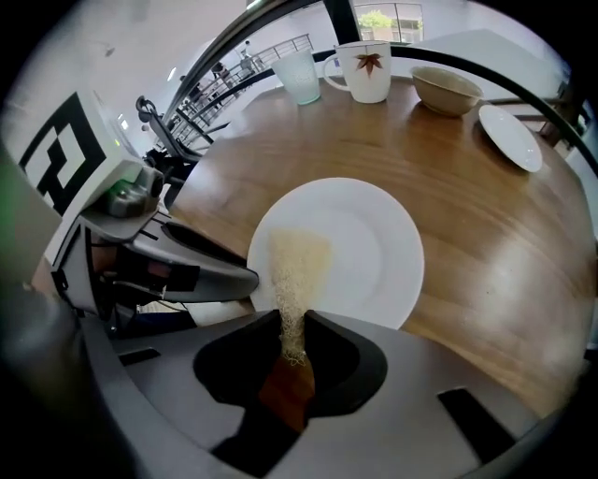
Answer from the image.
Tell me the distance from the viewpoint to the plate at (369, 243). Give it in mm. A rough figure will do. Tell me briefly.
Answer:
Around 107 mm.
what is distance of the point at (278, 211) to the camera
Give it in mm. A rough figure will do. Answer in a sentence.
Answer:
Its depth is about 144 mm.
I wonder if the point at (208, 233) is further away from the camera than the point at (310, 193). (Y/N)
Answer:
Y
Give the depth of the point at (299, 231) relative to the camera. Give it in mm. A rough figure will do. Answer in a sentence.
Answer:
That's 131 mm.
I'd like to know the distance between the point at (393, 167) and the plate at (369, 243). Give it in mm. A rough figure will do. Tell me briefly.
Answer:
Looks like 89 mm.
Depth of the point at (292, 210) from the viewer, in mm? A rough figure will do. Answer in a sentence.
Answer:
The point at (292, 210) sits about 139 mm away.
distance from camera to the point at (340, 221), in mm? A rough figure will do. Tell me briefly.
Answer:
Close to 121 mm.
